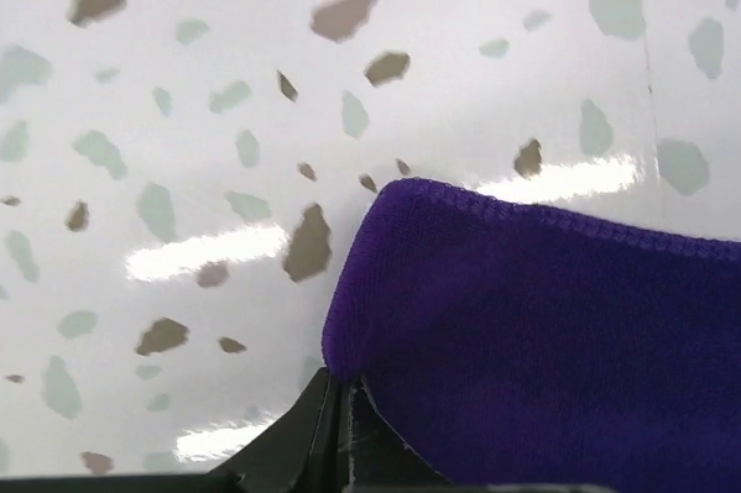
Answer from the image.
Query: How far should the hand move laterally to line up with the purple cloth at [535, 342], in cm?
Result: right by 6.1 cm
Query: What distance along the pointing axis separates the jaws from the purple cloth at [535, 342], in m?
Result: approx. 0.010 m
